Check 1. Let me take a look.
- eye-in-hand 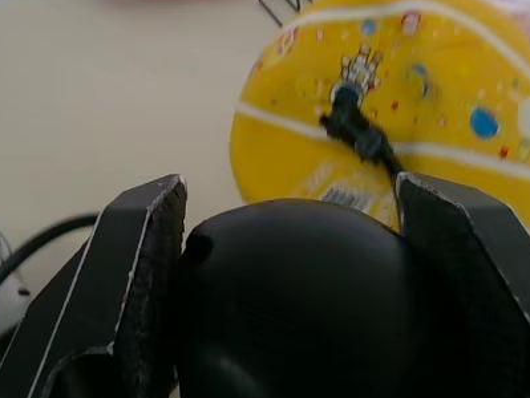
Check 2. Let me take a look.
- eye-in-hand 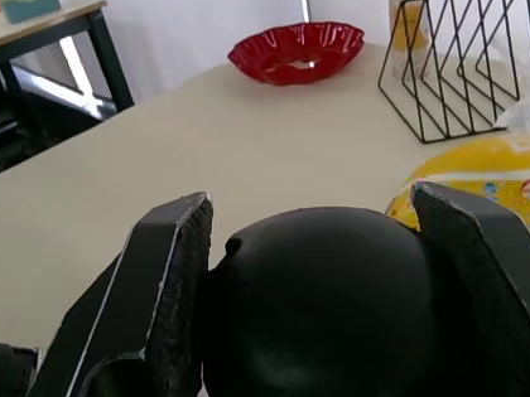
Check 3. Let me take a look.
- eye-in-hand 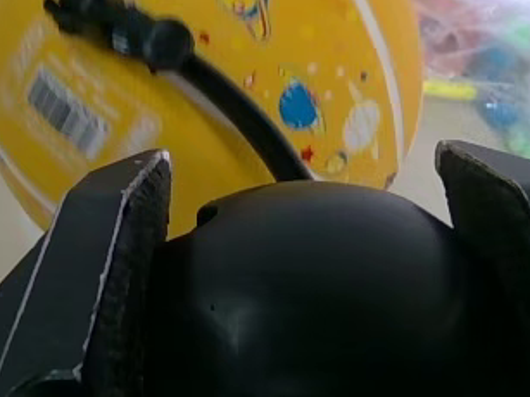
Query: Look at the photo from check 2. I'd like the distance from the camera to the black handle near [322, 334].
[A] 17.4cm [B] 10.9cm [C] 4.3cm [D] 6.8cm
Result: D
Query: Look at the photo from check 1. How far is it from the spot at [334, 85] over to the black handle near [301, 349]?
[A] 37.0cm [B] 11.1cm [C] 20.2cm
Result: C
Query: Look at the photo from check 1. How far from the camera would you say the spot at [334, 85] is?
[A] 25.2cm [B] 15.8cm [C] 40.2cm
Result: A
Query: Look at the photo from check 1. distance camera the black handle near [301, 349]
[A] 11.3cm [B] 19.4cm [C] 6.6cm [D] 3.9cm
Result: C
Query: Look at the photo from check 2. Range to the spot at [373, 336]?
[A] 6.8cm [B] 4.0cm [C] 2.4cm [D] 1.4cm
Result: A
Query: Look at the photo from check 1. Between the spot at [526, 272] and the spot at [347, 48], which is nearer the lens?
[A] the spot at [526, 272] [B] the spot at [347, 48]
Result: A
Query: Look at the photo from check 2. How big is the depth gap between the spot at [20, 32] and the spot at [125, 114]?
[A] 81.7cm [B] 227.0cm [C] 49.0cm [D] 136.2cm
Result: C
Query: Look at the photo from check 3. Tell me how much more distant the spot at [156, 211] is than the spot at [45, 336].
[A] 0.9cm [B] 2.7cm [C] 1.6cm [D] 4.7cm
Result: B
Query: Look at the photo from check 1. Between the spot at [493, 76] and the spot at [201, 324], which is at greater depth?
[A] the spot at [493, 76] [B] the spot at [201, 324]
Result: A
